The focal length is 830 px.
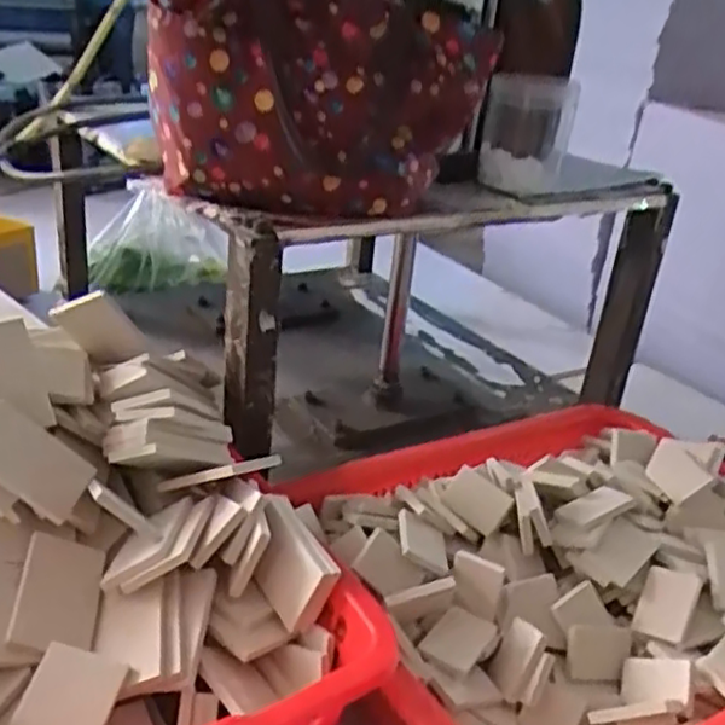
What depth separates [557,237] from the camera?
62.12 inches

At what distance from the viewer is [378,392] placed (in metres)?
0.932

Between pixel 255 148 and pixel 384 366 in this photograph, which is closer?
pixel 255 148

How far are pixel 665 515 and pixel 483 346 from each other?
1.429 feet

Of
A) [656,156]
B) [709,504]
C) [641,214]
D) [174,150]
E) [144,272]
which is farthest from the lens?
[656,156]

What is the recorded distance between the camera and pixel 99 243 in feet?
3.968

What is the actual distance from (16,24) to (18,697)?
7.966ft

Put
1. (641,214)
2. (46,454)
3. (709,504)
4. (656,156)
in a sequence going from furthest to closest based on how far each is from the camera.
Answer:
(656,156) → (641,214) → (709,504) → (46,454)

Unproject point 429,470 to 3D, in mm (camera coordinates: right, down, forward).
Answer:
(62, 100, 768)

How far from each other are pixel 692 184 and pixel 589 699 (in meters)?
1.059

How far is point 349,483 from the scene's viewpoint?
73.3 centimetres

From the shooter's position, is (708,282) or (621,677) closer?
(621,677)

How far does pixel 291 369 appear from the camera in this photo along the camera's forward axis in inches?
40.90

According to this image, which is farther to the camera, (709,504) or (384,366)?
(384,366)

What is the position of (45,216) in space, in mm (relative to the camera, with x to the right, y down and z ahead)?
(-658, -302, 1698)

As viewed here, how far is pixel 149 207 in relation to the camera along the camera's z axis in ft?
3.781

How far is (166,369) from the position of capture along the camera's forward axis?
2.231 feet

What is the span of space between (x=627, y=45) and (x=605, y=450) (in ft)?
2.140

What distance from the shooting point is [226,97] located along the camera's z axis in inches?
24.63

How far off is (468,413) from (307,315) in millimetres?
317

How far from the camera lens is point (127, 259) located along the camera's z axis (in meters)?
1.237

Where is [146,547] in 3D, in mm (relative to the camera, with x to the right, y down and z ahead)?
(-150, 129, 564)

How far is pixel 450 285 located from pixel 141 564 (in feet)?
2.920
